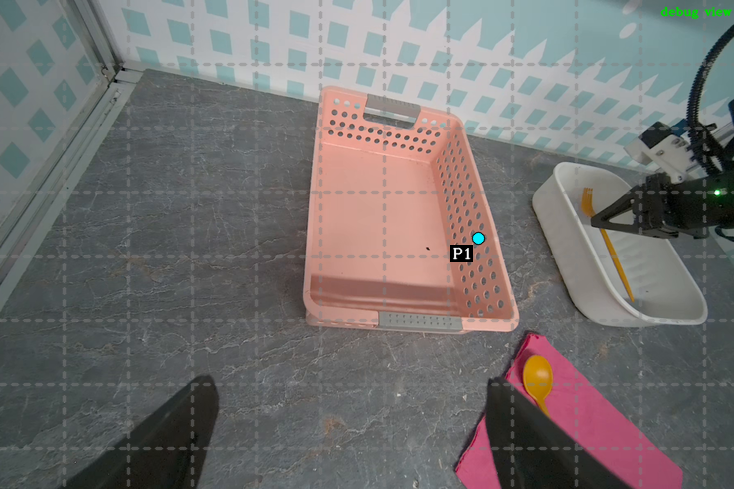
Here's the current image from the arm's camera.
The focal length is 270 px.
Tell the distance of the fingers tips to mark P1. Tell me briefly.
About 29.1 cm straight-line.
